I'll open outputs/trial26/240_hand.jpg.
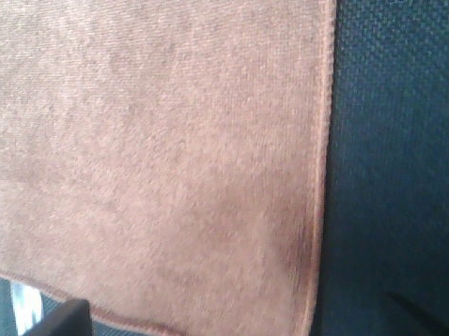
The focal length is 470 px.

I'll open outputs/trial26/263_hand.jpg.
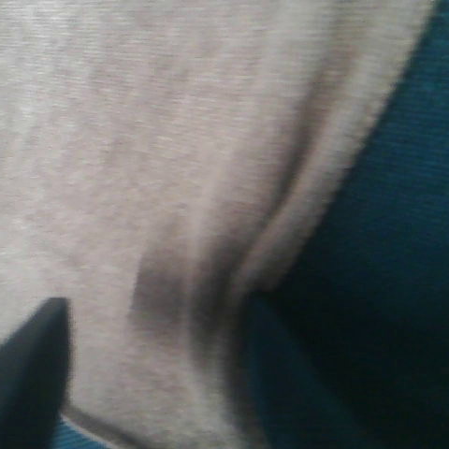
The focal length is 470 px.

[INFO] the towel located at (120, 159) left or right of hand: Left
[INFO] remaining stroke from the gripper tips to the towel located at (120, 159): 3.5 centimetres
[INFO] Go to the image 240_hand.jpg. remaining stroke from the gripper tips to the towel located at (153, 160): 8.5 centimetres
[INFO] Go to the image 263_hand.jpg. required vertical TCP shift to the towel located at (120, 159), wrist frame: 3.6 centimetres up
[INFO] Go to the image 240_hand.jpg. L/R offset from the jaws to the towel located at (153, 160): 2.9 centimetres to the left
